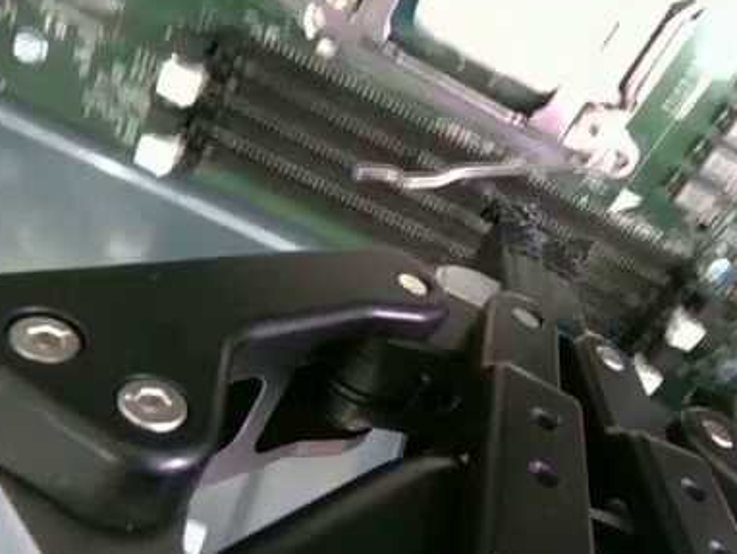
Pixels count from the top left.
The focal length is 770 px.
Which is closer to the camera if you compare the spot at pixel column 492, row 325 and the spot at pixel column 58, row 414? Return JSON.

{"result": "spot at pixel column 58, row 414"}

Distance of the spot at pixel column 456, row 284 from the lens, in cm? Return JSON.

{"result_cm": 13}

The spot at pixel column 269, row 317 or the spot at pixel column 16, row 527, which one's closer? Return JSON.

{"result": "spot at pixel column 16, row 527"}

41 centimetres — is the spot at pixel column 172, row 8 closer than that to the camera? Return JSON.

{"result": true}

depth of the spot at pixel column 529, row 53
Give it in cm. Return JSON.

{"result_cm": 18}

